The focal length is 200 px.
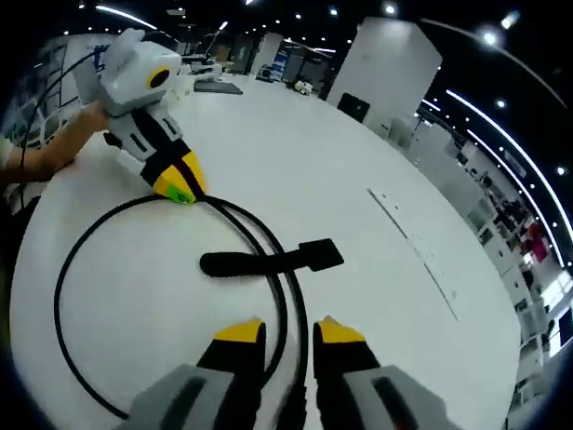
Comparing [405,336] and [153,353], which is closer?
[153,353]

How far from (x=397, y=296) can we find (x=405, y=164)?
0.721m

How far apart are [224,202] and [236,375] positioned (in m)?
0.180

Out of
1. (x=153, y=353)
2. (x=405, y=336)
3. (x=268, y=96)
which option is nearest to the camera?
(x=153, y=353)

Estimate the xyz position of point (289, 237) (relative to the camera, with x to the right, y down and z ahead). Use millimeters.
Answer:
(3, 24, 208)

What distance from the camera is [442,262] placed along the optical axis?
0.918 feet

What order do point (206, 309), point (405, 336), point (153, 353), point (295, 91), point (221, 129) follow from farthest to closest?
point (295, 91)
point (221, 129)
point (405, 336)
point (206, 309)
point (153, 353)

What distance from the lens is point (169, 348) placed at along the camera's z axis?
94 mm

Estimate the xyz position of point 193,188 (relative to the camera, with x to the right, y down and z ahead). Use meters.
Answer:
(-0.102, -0.030, 0.197)

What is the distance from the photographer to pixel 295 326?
5.50 inches

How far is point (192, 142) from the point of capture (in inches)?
11.53

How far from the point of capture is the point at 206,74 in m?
0.713

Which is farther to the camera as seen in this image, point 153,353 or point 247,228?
point 247,228

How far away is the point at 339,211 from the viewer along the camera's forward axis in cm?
27.4

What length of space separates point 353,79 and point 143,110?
3271 mm

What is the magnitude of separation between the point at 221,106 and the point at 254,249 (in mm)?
496

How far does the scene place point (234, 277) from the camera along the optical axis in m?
0.155

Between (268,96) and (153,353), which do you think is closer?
(153,353)

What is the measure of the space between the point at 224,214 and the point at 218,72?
1144 mm

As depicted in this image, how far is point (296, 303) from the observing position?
0.509 feet

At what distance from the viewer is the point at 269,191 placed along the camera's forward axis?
0.257 m

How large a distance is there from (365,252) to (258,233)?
13.5 centimetres

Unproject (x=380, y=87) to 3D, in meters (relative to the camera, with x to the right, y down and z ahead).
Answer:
(1.361, -1.879, 2.175)
